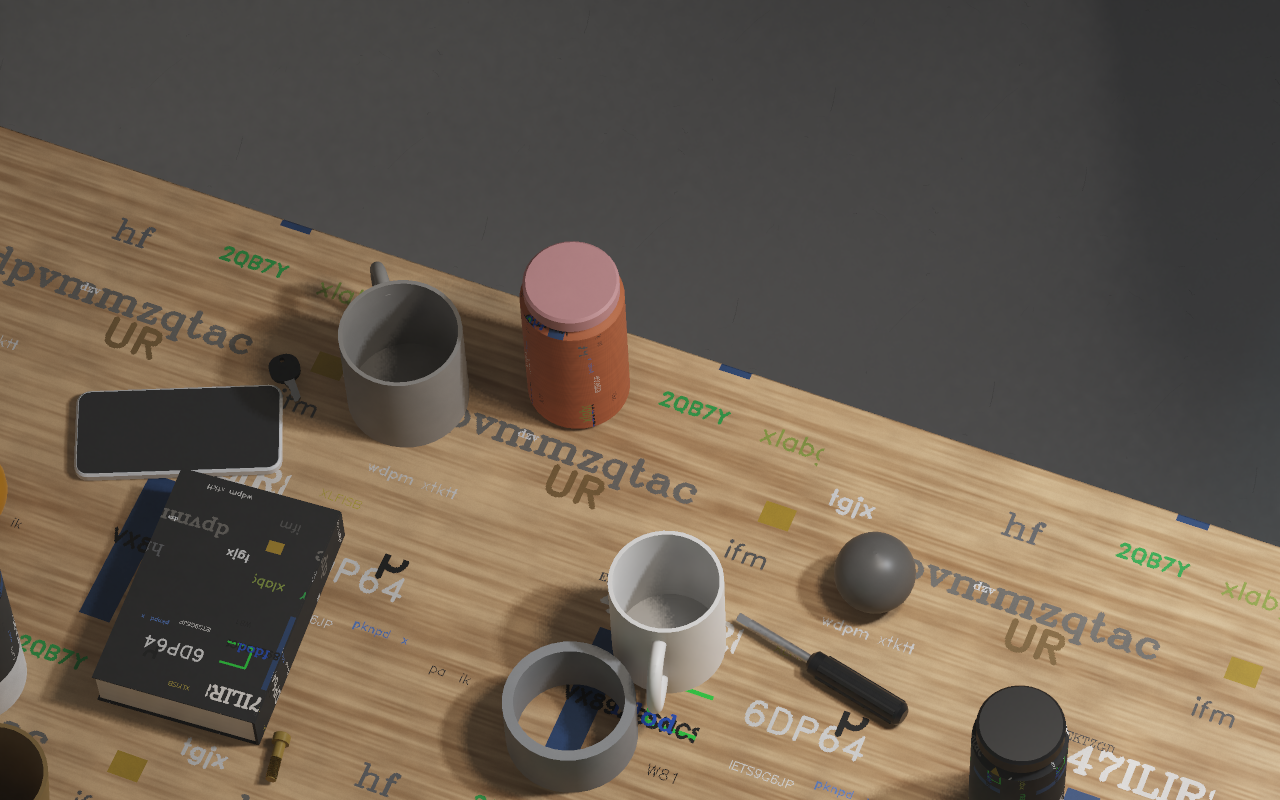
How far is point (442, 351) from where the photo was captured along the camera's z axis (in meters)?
3.716

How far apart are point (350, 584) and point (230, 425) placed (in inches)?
6.06

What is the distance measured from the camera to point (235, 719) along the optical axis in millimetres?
3544

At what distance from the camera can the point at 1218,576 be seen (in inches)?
142.07

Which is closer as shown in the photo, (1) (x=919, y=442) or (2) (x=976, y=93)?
(1) (x=919, y=442)

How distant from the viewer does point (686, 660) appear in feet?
11.607

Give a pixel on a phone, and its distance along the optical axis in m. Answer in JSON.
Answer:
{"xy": [178, 432], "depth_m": 3.684}

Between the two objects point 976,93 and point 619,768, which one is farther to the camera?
point 976,93

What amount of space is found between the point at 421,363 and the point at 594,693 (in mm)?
294

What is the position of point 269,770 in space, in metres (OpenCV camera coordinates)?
(-0.253, 0.253, 3.542)

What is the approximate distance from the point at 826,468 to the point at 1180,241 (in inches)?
44.10

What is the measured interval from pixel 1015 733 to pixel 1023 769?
24mm

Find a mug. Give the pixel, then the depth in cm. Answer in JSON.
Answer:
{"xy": [403, 361], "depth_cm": 371.4}

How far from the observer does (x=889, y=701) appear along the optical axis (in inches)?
139.59

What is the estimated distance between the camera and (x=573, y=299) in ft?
11.714

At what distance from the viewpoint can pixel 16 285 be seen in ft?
12.342

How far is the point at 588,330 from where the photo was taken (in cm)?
357.6

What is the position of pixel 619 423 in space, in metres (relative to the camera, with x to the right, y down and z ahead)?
(-0.015, 0.017, 3.687)
